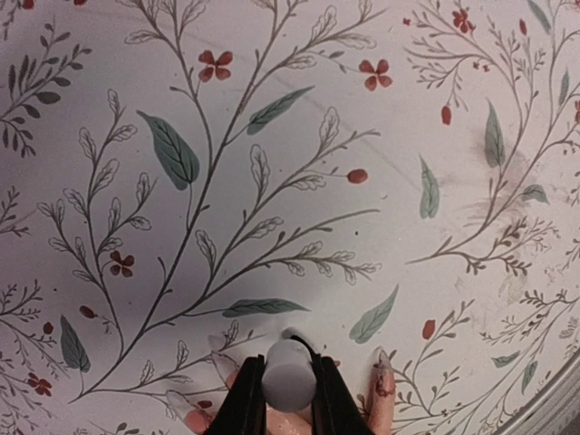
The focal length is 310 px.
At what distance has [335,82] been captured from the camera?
0.11 metres

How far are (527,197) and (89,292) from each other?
218mm

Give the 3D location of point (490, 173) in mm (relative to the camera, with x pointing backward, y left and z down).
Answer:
(-123, -95, -19)

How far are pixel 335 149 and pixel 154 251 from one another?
8.1 centimetres

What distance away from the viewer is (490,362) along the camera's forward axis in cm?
14.5

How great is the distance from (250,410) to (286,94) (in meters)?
0.10

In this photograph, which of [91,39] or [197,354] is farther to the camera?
[197,354]

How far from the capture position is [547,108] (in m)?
0.12

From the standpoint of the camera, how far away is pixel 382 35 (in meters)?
0.11

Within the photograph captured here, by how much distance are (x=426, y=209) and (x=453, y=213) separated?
0.049ft

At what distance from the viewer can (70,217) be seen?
0.354 feet

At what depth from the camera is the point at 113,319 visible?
0.12m

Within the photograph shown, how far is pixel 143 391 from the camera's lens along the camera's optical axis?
12.5cm

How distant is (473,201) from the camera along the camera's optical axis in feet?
0.41

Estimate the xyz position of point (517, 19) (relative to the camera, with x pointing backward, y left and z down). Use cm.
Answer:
(-11.1, -12.4, -10.4)
